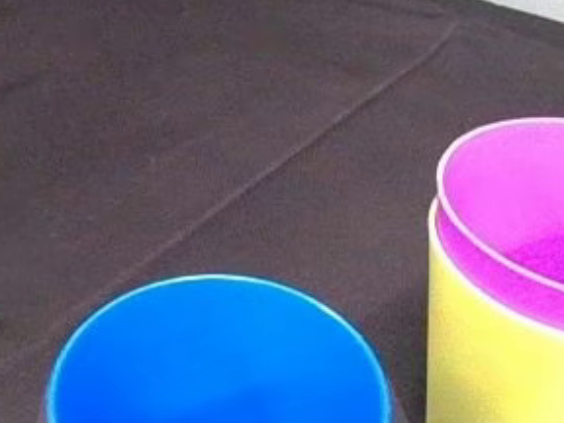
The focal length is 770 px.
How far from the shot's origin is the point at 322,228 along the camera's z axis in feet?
1.02

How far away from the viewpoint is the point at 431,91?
39.3 cm

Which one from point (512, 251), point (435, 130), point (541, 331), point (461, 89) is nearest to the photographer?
point (541, 331)

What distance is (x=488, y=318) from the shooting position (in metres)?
0.17

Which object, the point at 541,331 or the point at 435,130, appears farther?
the point at 435,130

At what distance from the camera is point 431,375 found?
21.3 centimetres

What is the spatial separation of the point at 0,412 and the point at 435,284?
0.14 m

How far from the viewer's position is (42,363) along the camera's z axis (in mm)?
254

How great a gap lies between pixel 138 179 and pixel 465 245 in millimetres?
194

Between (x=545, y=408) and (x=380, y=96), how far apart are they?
232mm

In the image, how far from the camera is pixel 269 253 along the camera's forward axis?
30.0cm

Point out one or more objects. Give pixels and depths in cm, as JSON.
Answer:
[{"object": "blue cup", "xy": [220, 422], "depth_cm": 18.8}]

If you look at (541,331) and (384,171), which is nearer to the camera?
(541,331)

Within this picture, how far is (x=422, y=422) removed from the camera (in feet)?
0.80

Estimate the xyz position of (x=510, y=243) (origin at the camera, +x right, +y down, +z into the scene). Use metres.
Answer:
(0.061, 0.008, 0.220)

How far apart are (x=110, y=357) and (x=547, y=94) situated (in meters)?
0.29

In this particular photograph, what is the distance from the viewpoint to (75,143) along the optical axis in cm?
35.3

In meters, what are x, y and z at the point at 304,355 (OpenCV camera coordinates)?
(0.004, 0.032, 0.175)
